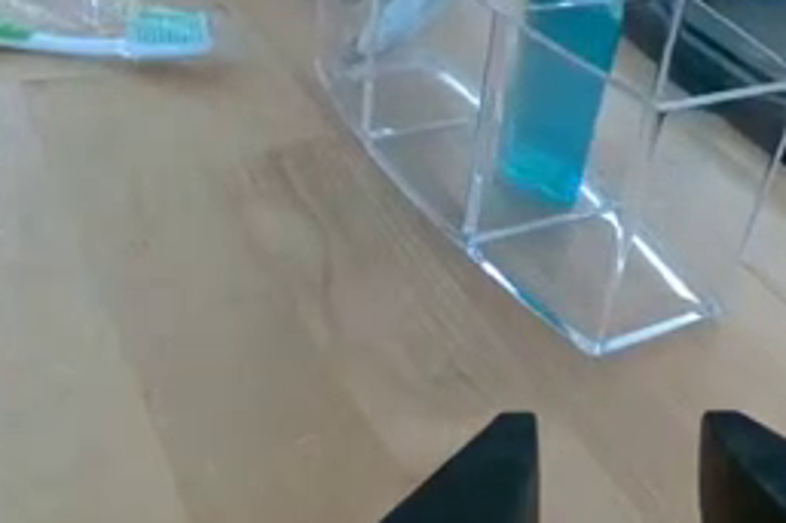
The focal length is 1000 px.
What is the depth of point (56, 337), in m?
0.25
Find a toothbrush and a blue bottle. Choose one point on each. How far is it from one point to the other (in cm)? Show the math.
Toothbrush: pixel (166, 35), depth ≈ 36.8 cm
Blue bottle: pixel (555, 96), depth ≈ 31.4 cm
Gap across the image ≈ 14.6 cm
Depth gap = 36.8 − 31.4 = 5.4 cm
Total distance = √(gap across the image² + depth gap²) = √(14.6² + 5.4²) = 15.6 cm
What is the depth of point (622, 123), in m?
0.40
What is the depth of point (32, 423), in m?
0.23
